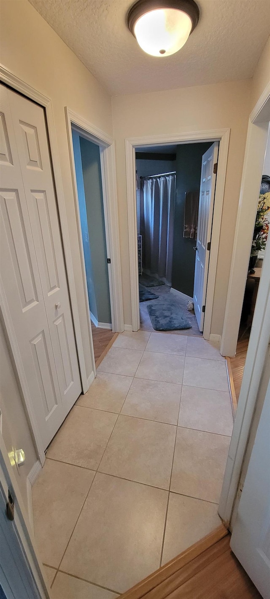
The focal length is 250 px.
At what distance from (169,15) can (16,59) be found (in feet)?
2.52

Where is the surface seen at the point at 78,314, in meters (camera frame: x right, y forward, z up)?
(-0.43, 1.87, -0.11)

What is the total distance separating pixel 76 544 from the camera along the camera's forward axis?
1.17 metres

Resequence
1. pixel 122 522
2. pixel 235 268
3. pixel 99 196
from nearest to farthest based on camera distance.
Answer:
pixel 122 522 < pixel 235 268 < pixel 99 196

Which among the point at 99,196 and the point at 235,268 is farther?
the point at 99,196

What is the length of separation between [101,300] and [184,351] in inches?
46.1

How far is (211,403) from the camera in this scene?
6.31ft

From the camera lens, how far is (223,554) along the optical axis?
110 centimetres

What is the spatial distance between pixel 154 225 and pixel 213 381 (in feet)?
11.0

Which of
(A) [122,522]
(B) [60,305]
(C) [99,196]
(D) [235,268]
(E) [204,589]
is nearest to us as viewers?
(E) [204,589]

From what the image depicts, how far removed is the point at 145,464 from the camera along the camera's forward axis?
1499 mm

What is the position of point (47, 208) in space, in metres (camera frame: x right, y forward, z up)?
(-0.50, 1.41, 0.52)

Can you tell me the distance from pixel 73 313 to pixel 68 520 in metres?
1.15

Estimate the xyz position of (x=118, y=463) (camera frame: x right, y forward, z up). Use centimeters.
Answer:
(-10, 151, -100)

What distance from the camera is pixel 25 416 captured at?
4.37 feet

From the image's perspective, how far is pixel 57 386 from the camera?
1662mm

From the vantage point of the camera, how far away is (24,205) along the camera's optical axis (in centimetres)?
122

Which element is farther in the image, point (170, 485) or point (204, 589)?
point (170, 485)

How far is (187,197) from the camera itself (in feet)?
11.7

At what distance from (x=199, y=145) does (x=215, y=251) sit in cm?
186

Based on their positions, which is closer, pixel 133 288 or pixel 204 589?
pixel 204 589

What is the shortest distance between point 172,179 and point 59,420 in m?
3.83

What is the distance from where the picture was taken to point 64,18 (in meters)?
1.27
